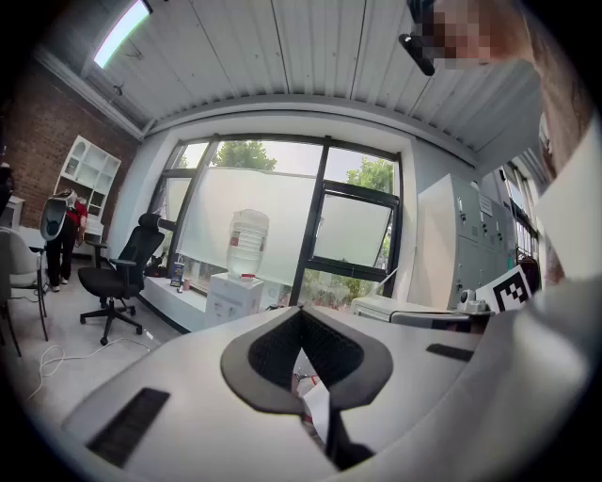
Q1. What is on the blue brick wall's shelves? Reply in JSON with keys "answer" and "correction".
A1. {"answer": null, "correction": "The brick wall is reddish-brown, not blue, and what is on the white shelves near it isn't clear."}

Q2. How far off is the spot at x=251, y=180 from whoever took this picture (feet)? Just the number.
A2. 5.3

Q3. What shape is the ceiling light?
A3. It is a long, narrow strip.

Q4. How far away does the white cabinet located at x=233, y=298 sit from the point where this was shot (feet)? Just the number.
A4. 2.6

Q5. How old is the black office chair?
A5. The photo can't show how old the chair is.

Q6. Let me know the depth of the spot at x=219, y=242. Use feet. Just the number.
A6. 5.0

